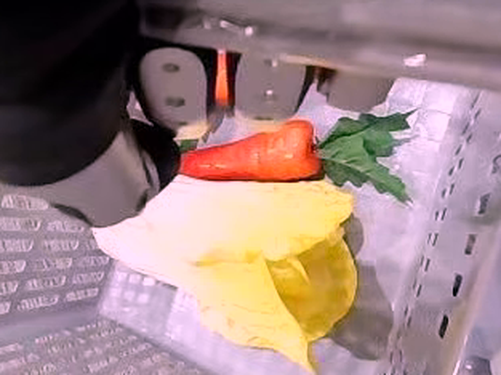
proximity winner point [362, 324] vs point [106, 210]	point [106, 210]
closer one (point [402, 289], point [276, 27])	point [276, 27]
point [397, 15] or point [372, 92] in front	point [397, 15]
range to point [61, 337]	0.349 metres
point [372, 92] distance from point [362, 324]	0.284 metres
